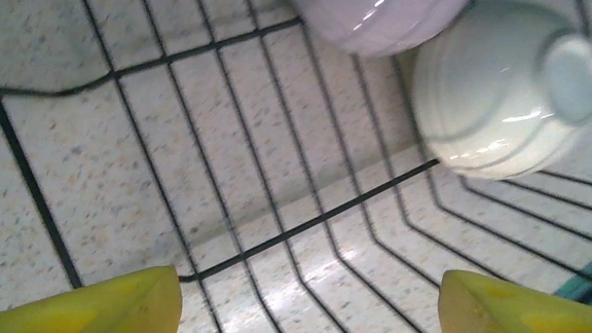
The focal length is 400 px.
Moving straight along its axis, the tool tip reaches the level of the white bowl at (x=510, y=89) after 13.4 cm.
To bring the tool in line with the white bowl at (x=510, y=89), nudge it right.
